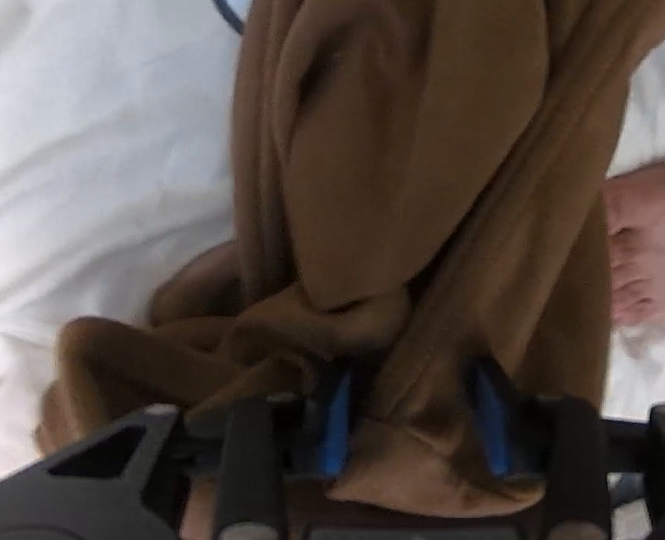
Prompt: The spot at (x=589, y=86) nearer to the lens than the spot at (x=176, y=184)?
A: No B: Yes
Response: B

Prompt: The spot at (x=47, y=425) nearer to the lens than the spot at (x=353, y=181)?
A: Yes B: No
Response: B

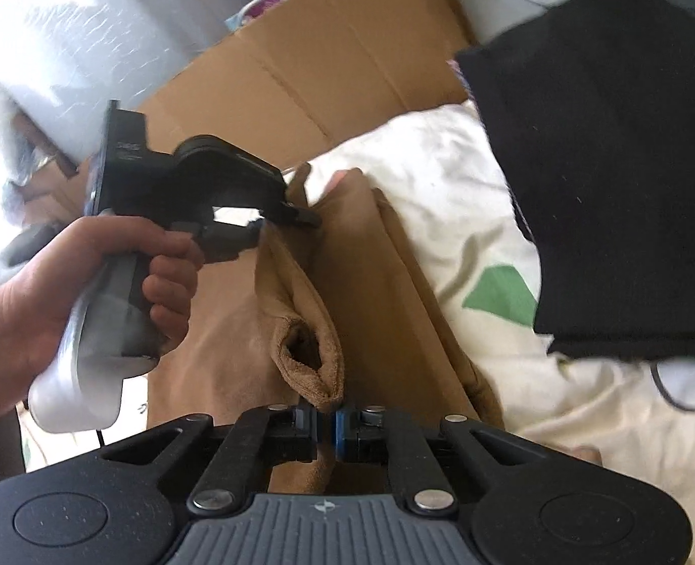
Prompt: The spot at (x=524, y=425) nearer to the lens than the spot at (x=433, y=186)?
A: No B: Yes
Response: B

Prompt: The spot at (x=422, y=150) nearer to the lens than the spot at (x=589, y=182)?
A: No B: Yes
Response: A

